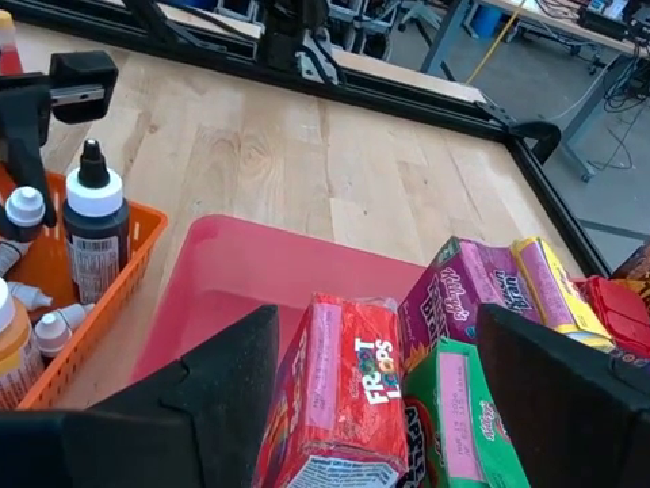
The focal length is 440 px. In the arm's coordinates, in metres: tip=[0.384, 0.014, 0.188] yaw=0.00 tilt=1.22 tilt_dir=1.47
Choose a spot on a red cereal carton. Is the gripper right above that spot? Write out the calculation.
Red cereal carton: pixel (333, 438)
Going straight down, the gripper lands at: (310, 442)
Offset right in the image ≈ 0.008 m
Offset up in the image ≈ 0.002 m
Image right, in the arm's axes = (cos(yaw), sin(yaw)) = (cos(0.00), sin(0.00)) = (1.000, 0.000)
Image up, in the arm's axes = (-sin(yaw), cos(yaw)) = (0.000, 1.000)
Move = offset right × image right + offset up × image up = 0.008 × (1.000, 0.000) + 0.002 × (0.000, 1.000) = (0.008, 0.002) m
New position = tip + move = (0.384, 0.014) + (0.008, 0.002) = (0.392, 0.016) m
Distance to move = √(0.008² + 0.002²) = 0.008 m
Lined up (within 0.02 m)? 0.008 < 0.02, so yes
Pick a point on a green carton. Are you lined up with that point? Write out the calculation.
Green carton: pixel (462, 453)
Going straight down, the gripper lands at: (310, 442)
Offset right in the image ≈ 0.060 m
Offset up in the image ≈ 0.004 m
Image right, in the arm's axes = (cos(yaw), sin(yaw)) = (cos(0.00), sin(0.00)) = (1.000, 0.000)
Image up, in the arm's axes = (-sin(yaw), cos(yaw)) = (0.000, 1.000)
Move = offset right × image right + offset up × image up = 0.060 × (1.000, 0.000) + 0.004 × (0.000, 1.000) = (0.060, 0.004) m
New position = tip + move = (0.384, 0.014) + (0.060, 0.004) = (0.444, 0.018) m
Distance to move = √(0.060² + 0.004²) = 0.060 m
Lined up (within 0.02 m)? 0.060 ≥ 0.02, so no
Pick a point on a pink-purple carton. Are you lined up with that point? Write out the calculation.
Pink-purple carton: pixel (471, 277)
Going straight down, the gripper lands at: (310, 442)
Offset right in the image ≈ 0.084 m
Offset up in the image ≈ 0.099 m
Image right, in the arm's axes = (cos(yaw), sin(yaw)) = (cos(0.00), sin(0.00)) = (1.000, 0.000)
Image up, in the arm's axes = (-sin(yaw), cos(yaw)) = (0.000, 1.000)
Move = offset right × image right + offset up × image up = 0.084 × (1.000, 0.000) + 0.099 × (0.000, 1.000) = (0.084, 0.099) m
New position = tip + move = (0.384, 0.014) + (0.084, 0.099) = (0.468, 0.113) m
Distance to move = √(0.084² + 0.099²) = 0.130 m
Lined up (within 0.02 m)? 0.130 ≥ 0.02, so no
